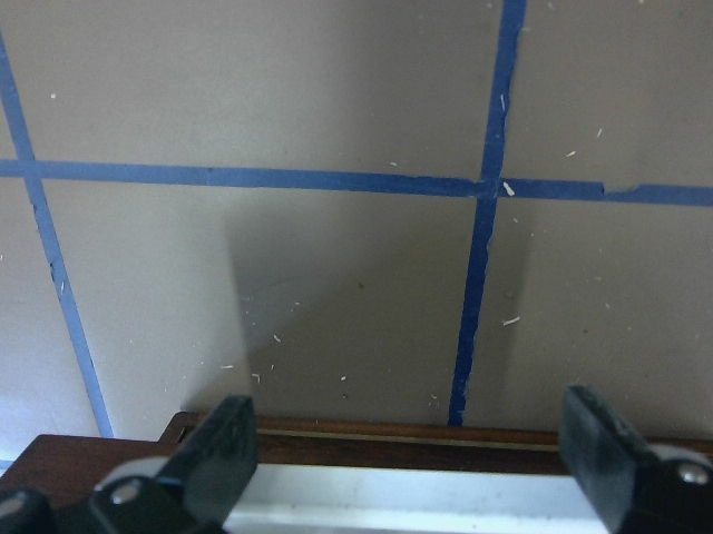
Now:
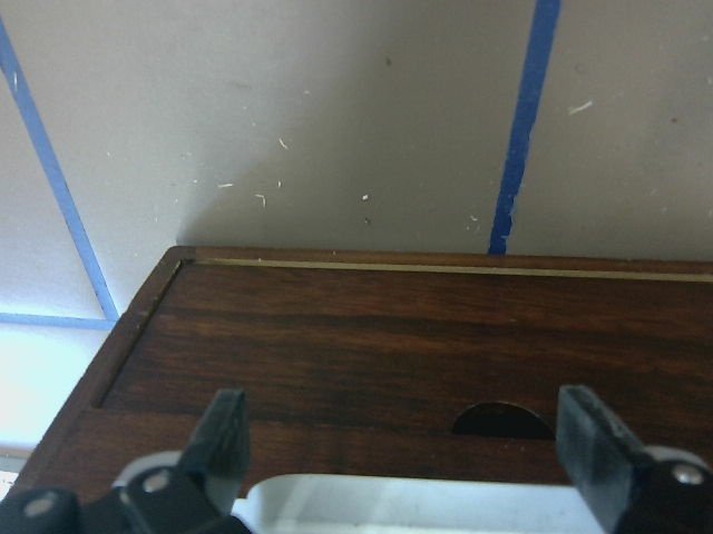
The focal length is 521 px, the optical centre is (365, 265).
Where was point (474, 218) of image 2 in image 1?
[434, 396]
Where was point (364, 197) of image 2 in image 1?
[343, 378]
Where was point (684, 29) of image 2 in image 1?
[583, 272]
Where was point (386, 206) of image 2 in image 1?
[360, 386]
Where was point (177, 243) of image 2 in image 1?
[182, 409]
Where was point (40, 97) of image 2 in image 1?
[80, 298]
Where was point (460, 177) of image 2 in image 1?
[421, 366]
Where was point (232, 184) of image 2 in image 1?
[232, 366]
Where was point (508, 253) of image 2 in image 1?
[464, 424]
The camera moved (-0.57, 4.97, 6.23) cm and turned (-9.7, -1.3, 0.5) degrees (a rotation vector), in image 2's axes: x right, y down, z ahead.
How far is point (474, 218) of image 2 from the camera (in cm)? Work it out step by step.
Match in image 1: (434, 396)
Lens distortion: small
Without the rotation = (434, 396) rotated by (9.7, 1.3, -0.5) degrees = (445, 305)
Disparity in y = 305 - 218 = 87 px
Pixels from centre = 305 - 265 = 40 px
Depth = (focal length × move down - pixels from centre × move ahead) / disparity = (521 × 4.97 - 40 × 6.23) / 87 = (2589.37 - 249.2) / 87 = 2340.17 / 87 = 26.9 cm
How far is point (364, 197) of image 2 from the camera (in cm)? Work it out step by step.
Match in image 1: (343, 378)
Lens distortion: small
Without the rotation = (343, 378) rotated by (9.7, 1.3, -0.5) degrees = (356, 288)
Disparity in y = 288 - 197 = 91 px
Pixels from centre = 288 - 265 = 23 px
Depth = (focal length × move down - pixels from centre × move ahead) / disparity = (521 × 4.97 - 23 × 6.23) / 91 = (2589.37 - 143.29) / 91 = 2446.08 / 91 = 26.9 cm
